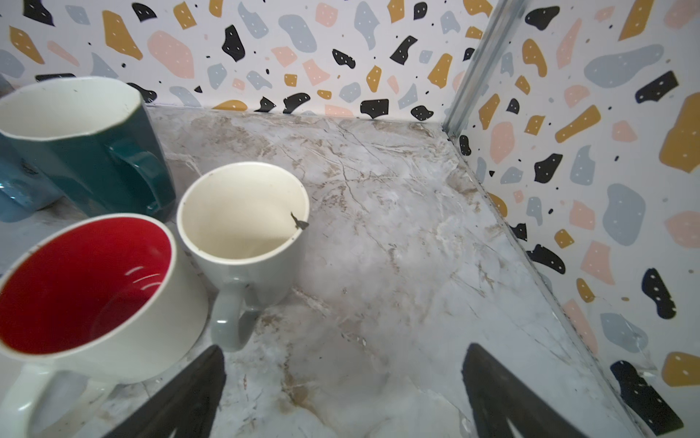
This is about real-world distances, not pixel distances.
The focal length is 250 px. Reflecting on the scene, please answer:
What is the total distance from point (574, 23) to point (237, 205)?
449 millimetres

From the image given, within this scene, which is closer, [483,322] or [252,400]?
[252,400]

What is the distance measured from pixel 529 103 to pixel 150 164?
0.47 m

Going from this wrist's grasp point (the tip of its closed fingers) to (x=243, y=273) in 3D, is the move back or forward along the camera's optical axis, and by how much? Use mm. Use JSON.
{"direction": "forward", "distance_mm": 52}

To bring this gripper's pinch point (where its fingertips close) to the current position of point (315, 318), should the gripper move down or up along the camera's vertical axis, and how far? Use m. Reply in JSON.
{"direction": "down", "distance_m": 0.036}

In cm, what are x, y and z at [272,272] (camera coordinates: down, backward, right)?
(3.3, -15.7, -4.6)

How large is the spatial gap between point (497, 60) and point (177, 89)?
0.54 meters

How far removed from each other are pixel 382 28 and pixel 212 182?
360 millimetres

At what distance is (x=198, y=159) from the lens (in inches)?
12.78

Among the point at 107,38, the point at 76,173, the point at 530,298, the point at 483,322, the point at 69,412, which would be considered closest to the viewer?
the point at 69,412

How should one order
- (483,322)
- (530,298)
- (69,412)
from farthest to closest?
(530,298)
(483,322)
(69,412)

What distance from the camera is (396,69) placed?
428mm

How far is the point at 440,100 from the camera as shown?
482mm

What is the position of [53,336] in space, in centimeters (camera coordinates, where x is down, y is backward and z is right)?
(6.9, -15.0, -17.8)

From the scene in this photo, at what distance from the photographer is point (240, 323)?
14.1 centimetres

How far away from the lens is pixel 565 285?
0.32m

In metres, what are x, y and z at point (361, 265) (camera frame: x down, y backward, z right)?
(0.049, -0.263, 0.018)

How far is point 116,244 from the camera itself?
0.583 ft

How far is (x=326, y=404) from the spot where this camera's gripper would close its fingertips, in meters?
0.12

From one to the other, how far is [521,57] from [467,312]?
373 mm

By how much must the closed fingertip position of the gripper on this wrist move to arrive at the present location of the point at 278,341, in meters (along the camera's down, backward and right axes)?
(0.048, -0.113, -0.055)

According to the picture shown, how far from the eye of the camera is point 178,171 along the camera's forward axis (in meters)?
0.31

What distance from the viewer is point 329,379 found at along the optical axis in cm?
19.6

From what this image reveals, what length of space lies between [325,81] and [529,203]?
375 mm

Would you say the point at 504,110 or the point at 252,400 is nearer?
the point at 252,400

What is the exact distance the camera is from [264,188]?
0.20 metres

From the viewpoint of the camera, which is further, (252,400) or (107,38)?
(107,38)
